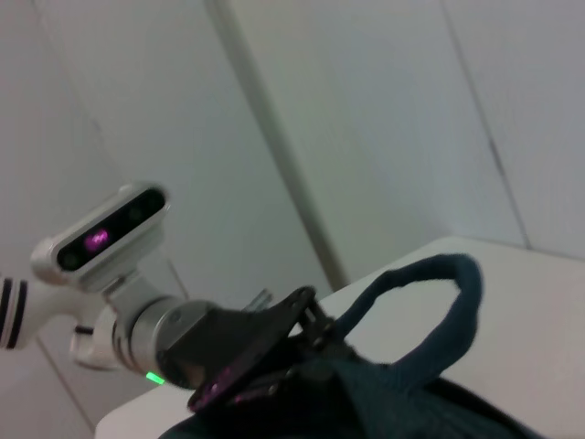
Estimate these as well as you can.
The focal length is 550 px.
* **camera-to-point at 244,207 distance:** 119.4 cm
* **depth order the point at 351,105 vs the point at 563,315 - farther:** The point at 351,105
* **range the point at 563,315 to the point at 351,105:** 45.3 cm
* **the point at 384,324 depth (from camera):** 65.2 cm
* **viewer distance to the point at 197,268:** 120.4 cm
